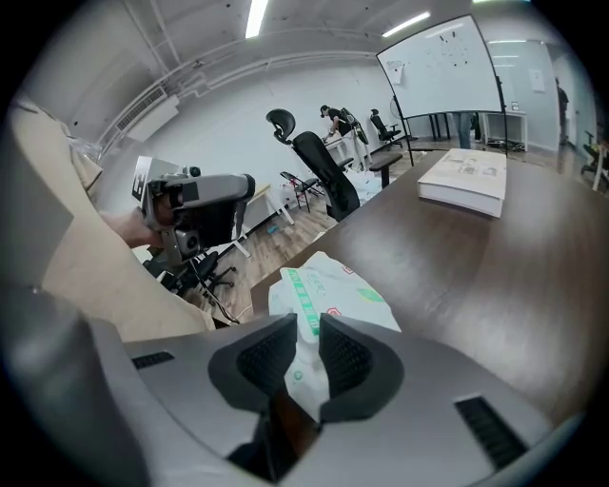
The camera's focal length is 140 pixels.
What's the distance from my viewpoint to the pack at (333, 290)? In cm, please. Looks like 16.0 cm.
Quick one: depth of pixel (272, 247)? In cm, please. 210.2 cm.
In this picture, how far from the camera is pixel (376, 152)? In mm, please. The depth is 3430 mm.
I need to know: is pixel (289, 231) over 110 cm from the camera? Yes
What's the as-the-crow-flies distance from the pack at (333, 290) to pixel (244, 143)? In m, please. Estimated: 3.196 m.
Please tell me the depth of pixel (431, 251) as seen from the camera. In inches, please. The depth is 6.8 in.
